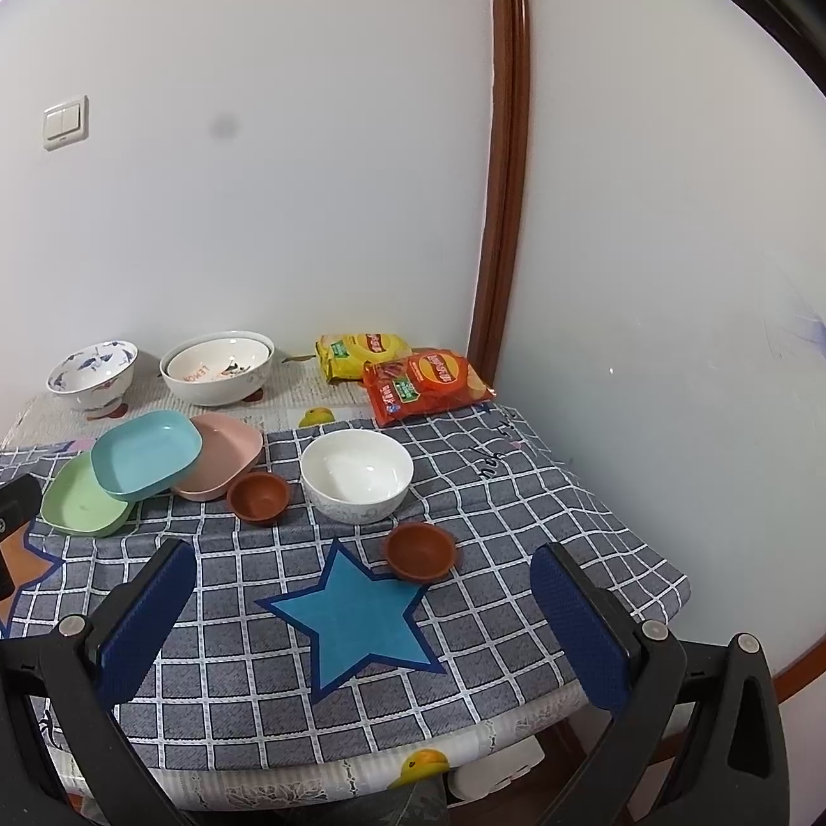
Any idea how wide the white bowl seen at x=357, y=475 is? ~12.1 centimeters
In the real world, how wide is the brown bowl seen at x=418, y=550? ~7.2 centimeters
Depth to the white bowl seen at x=357, y=475, please. ~46.3 centimeters
Of the blue plate seen at x=140, y=458 and the brown bowl seen at x=418, y=550, which sits deeper in the scene? The blue plate
